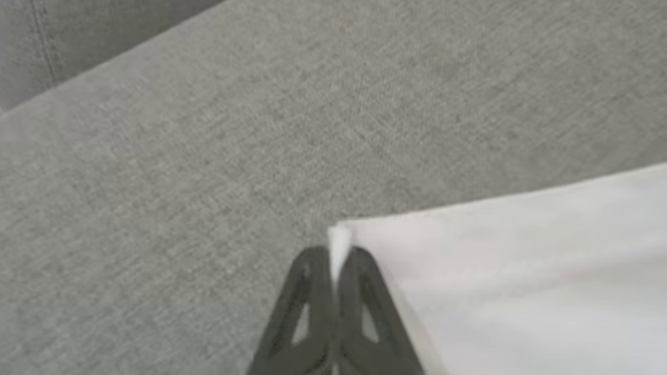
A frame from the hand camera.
**Which of these two is further from the camera: the surface at [377, 100], the surface at [62, 1]?**
the surface at [62, 1]

**Estimate depth: the surface at [279, 47].**
16.2 cm

**What margin of depth does the surface at [218, 47] have over the surface at [97, 223]?**
3.3 cm

**Determine the distance from the surface at [97, 223] to the surface at [62, 1].**
17.1 cm

**Tell me how far into the scene the surface at [81, 132] sits, measured from the camera.**
15.2 cm

**What's the 3D distance the surface at [279, 47] to the surface at [81, 132]?**
5.5 cm

**Taking 9.9 cm as the threshold, is the surface at [482, 81] beyond it from the camera?**
yes

